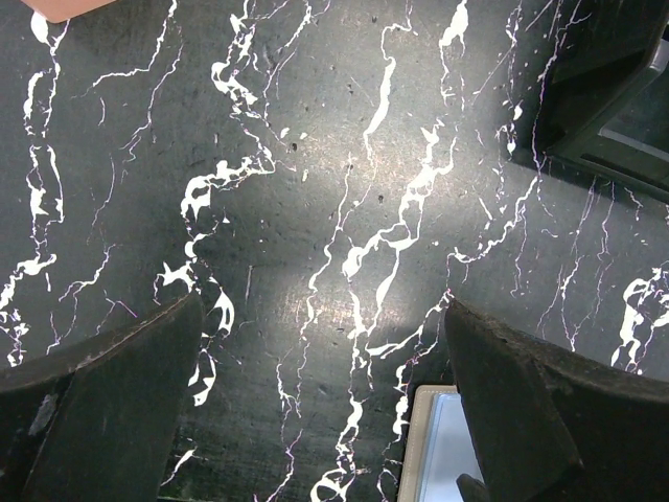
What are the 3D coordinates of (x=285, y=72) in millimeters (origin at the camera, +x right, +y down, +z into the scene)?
(-25, -109, 246)

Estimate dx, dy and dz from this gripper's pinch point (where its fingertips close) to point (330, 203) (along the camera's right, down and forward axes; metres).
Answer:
(0.004, -0.051, 0.112)

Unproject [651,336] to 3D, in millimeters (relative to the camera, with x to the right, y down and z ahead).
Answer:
(249, 63, 310)

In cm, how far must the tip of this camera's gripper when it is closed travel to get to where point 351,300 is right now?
12.6

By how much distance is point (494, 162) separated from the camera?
272mm

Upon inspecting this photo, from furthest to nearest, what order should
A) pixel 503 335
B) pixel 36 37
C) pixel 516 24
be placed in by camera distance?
pixel 516 24 > pixel 36 37 > pixel 503 335

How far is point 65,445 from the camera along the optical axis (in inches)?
2.86

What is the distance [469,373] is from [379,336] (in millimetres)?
158

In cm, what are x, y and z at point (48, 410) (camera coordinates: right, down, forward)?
(-4.7, 2.6, 6.8)

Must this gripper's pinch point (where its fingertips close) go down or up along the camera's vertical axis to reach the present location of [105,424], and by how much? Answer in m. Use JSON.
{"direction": "down", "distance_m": 0.017}

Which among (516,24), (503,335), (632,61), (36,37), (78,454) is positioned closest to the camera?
(78,454)

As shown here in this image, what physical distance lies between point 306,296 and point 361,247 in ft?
0.157

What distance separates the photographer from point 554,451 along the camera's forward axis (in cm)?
7.7

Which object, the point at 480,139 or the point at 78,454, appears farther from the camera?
the point at 480,139

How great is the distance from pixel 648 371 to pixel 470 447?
0.510 feet

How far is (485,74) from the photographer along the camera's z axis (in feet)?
0.862

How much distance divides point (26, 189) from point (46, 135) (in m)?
0.034

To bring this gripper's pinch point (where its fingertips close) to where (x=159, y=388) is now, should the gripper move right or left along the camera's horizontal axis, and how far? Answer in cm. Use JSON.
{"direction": "left", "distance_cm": 4.4}

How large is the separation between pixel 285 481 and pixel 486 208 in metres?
0.235

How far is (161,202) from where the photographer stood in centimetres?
24.8

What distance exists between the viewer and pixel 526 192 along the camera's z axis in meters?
0.279

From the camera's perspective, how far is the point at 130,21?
0.757 feet

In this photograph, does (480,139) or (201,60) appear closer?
(201,60)

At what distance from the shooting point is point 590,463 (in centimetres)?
6.7

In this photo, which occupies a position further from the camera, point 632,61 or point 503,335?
point 632,61

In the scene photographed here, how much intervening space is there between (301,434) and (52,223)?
0.683ft

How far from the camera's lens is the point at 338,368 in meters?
0.279
